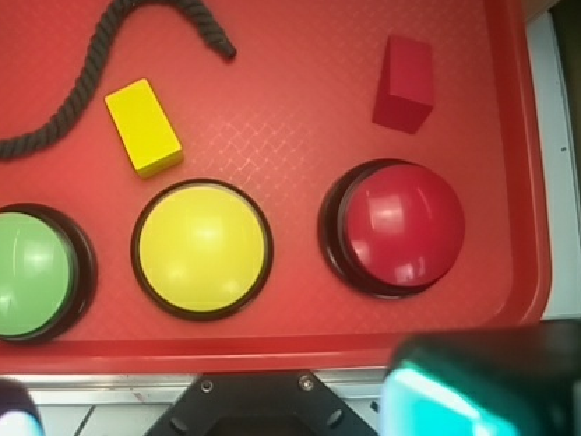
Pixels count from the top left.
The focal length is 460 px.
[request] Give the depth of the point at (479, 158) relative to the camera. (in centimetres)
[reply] 32.8 centimetres.
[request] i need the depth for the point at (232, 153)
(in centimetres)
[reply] 29.6 centimetres.
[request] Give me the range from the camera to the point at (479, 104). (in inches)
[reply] 13.1 inches.
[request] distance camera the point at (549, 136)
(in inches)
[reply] 13.6 inches.
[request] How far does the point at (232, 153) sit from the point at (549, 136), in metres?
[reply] 0.226 metres.
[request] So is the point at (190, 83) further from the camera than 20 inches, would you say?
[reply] No.
